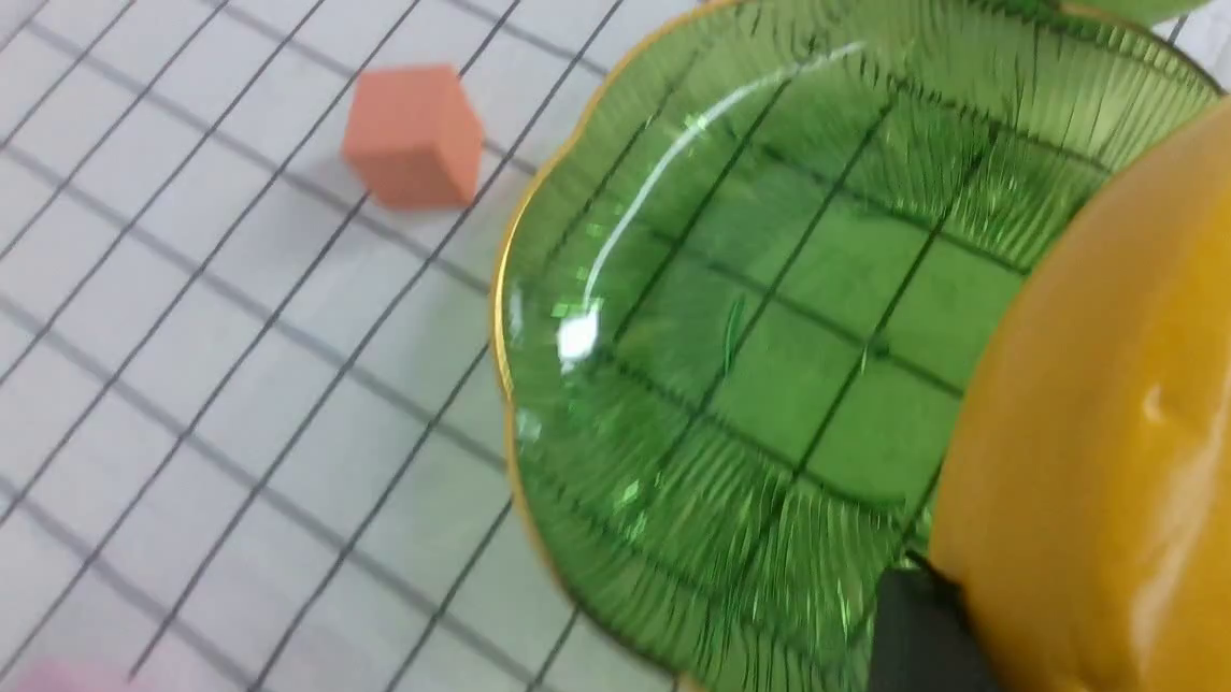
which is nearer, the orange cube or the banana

the banana

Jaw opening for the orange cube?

5.1 cm

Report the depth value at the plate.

32.8 cm

